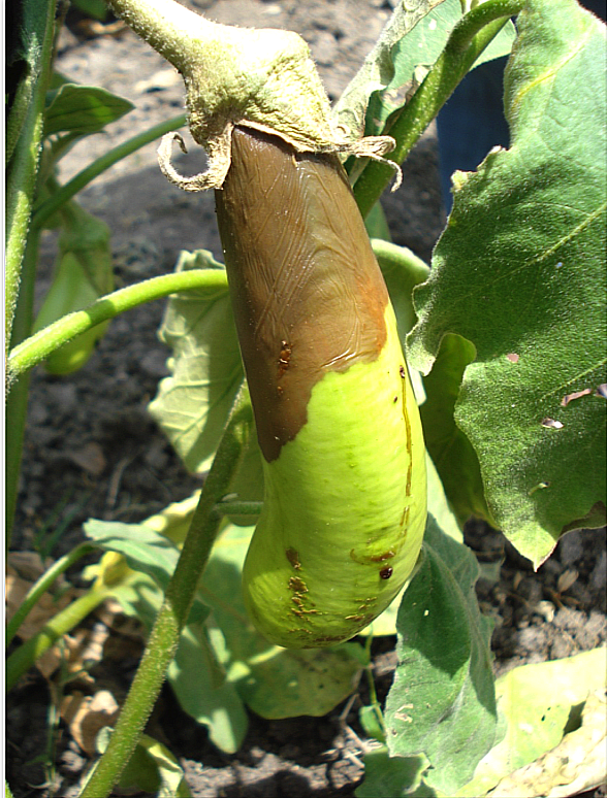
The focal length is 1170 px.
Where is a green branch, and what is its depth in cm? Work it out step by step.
Position in the image: (108, 310)
Opposite edges: (9, 358), (220, 269)
Size in the image = sqrt((220 - 9)**2 + (358 - 269)**2) = 229 px
True size ~ 6.7 cm
Depth = focal length * true size / size in the image = 1170 * 6.7 / 229 = 34.2 cm
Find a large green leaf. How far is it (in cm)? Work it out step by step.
Position in the image: (443, 667)
Opposite edges: (430, 517), (443, 791)
Size in the image = sqrt((443 - 430)**2 + (791 - 517)**2) = 274 px
True size ~ 8.7 cm
Depth = focal length * true size / size in the image = 1170 * 8.7 / 274 = 37.1 cm
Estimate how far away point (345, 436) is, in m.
0.296
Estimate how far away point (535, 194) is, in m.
0.294
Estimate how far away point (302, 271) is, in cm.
29.2
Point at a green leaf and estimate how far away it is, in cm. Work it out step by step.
Position in the image: (198, 369)
Opposite edges: (192, 470), (204, 252)
Size in the image = sqrt((204 - 192)**2 + (470 - 252)**2) = 218 px
True size ~ 8.4 cm
Depth = focal length * true size / size in the image = 1170 * 8.4 / 218 = 45.1 cm
